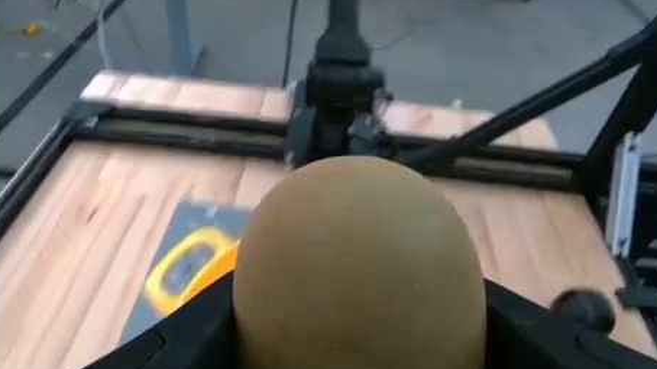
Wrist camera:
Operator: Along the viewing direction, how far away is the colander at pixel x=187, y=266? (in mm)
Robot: Its depth is about 241 mm.
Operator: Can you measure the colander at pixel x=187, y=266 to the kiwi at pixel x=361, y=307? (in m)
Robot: About 0.191 m.
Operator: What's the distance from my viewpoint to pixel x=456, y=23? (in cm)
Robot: It's about 313.1 cm away.
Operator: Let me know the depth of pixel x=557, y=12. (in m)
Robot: Approximately 3.471 m.
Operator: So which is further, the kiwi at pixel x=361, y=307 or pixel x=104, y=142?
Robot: Pixel x=104, y=142, it's more distant.
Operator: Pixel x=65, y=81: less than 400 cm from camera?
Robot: Yes
